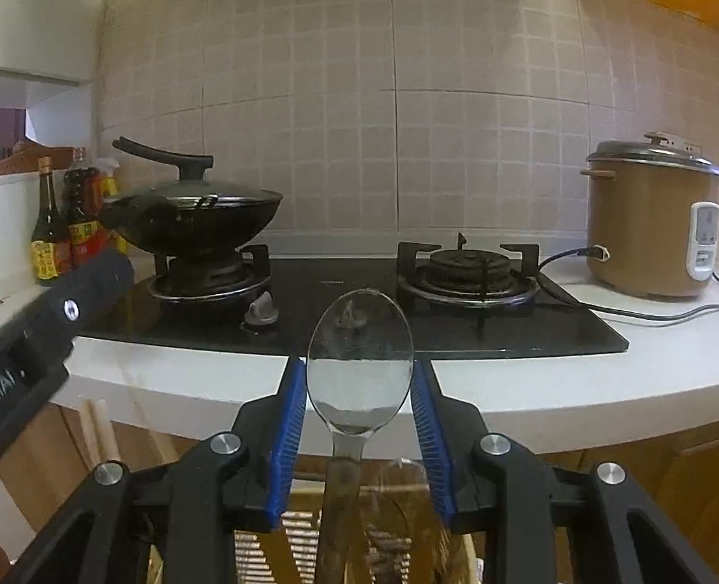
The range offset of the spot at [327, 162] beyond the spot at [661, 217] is 36 cm.
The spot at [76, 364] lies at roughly 35 cm from the camera.
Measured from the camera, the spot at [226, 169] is 84 cm away.
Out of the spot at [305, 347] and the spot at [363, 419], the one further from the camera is the spot at [305, 347].
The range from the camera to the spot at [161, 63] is 77 cm.
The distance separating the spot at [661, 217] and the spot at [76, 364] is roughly 79 cm.
